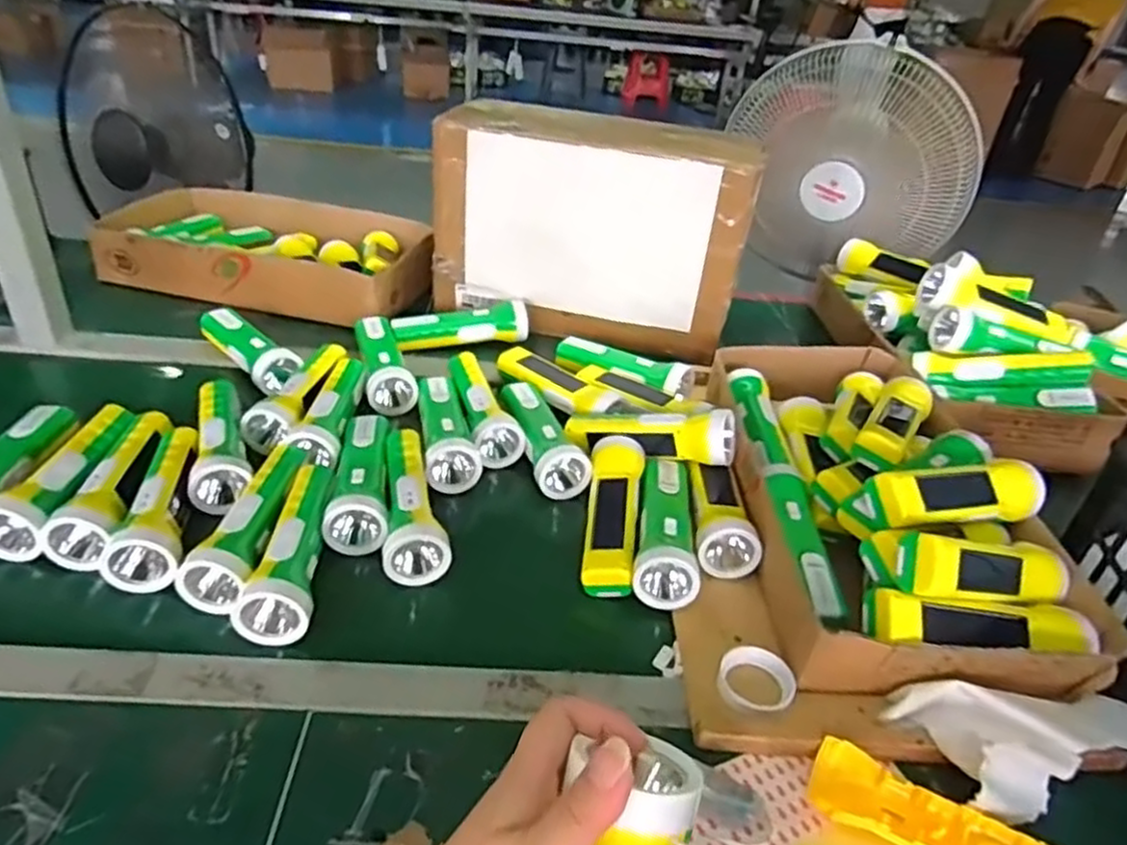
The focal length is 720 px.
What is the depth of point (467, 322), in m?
0.89
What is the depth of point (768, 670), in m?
0.52
